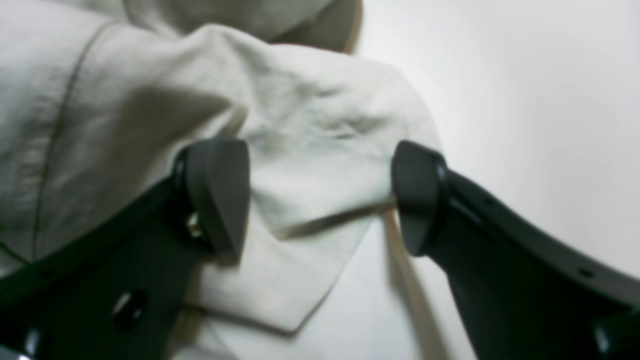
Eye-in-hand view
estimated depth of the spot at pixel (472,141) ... 133 mm
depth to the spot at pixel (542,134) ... 132 mm
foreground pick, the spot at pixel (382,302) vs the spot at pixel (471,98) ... the spot at pixel (382,302)
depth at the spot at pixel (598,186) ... 125 mm
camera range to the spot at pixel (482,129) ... 134 mm
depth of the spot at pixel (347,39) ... 149 mm
